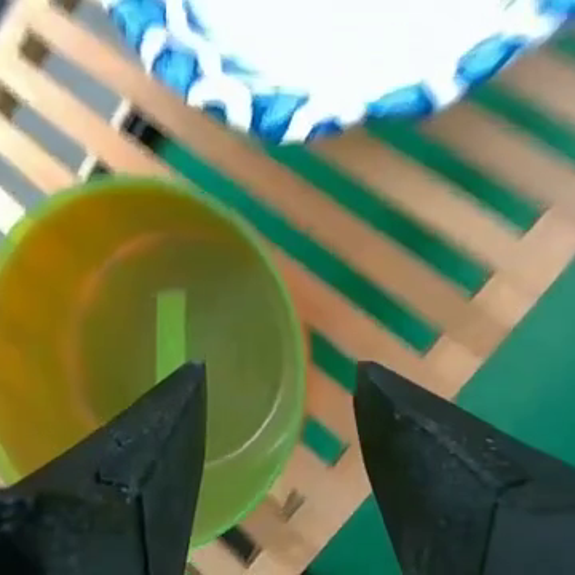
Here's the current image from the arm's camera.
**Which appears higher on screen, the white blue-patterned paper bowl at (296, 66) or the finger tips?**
the white blue-patterned paper bowl at (296, 66)

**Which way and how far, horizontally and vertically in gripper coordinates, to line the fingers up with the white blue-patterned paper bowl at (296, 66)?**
right 1.2cm and up 6.9cm

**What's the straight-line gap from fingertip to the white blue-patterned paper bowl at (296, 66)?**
12.7cm

